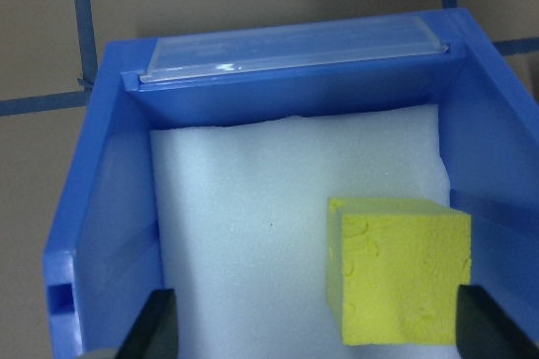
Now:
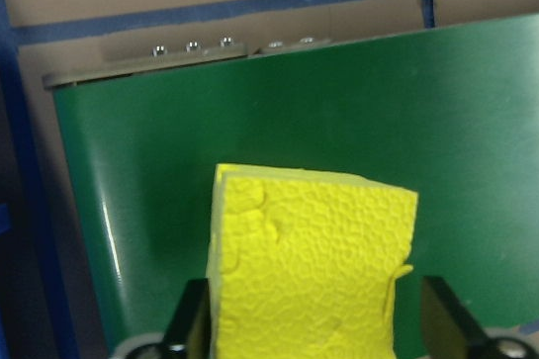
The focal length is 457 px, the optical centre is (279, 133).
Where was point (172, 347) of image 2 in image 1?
on the gripper
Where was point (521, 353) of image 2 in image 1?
on the gripper
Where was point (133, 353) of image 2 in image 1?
on the gripper
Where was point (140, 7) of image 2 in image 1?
out of view
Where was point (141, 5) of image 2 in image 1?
out of view
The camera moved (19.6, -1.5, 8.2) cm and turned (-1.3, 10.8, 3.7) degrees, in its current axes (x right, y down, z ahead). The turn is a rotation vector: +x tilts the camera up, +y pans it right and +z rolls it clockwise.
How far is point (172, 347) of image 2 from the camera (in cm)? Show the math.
Match in image 1: it moves with the camera, so can't triangulate
Depth by eye: about 11.0 cm
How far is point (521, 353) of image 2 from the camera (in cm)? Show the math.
Match in image 1: it moves with the camera, so can't triangulate
Depth by eye: about 10.4 cm
